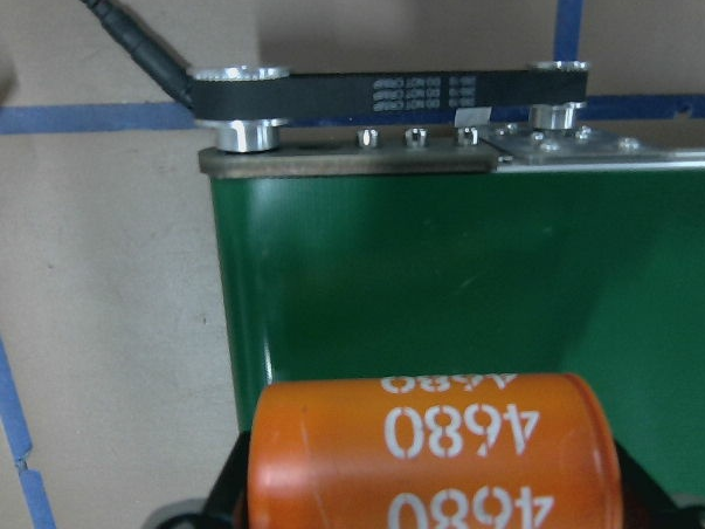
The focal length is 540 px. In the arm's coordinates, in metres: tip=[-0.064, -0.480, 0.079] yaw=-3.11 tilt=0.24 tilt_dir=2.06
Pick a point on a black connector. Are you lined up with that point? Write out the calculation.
Black connector: pixel (146, 52)
Spot straight below the gripper: (384, 314)
Error right in the image: about -0.084 m
Error up in the image: about 0.113 m
Image right, in the arm's axes = (cos(yaw), sin(yaw)) = (cos(-3.11), sin(-3.11)) = (-1.000, -0.032)
Image up, in the arm's axes = (-sin(yaw), cos(yaw)) = (0.032, -1.000)
Move = error right * image right + error up * image up = -0.084 * (-1.000, -0.032) + 0.113 * (0.032, -1.000) = (0.088, -0.110) m
Goal = tip + move = (-0.064, -0.480) + (0.088, -0.110) = (0.024, -0.590) m
Length of the move = sqrt(0.088^2 + (-0.110)^2) = 0.141 m
Lined up (within 0.02 m)? 0.141 >= 0.02, so no
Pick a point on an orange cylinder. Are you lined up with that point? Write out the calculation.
Orange cylinder: pixel (442, 452)
Spot straight below the gripper: (384, 314)
Error right in the image: about 0.000 m
Error up in the image: about 0.023 m, ignoring height (the point only appears below the landing spot because of the viewpoint)
Image right, in the arm's axes = (cos(yaw), sin(yaw)) = (cos(-3.11), sin(-3.11)) = (-1.000, -0.032)
Image up, in the arm's axes = (-sin(yaw), cos(yaw)) = (0.032, -1.000)
Move = error right * image right + error up * image up = 0.000 * (-1.000, -0.032) + 0.023 * (0.032, -1.000) = (0.001, -0.023) m
Goal = tip + move = (-0.064, -0.480) + (0.001, -0.023) = (-0.063, -0.503) m
Length of the move = sqrt(0.001^2 + (-0.023)^2) = 0.023 m
Lined up (within 0.02 m)? 0.023 >= 0.02, so no
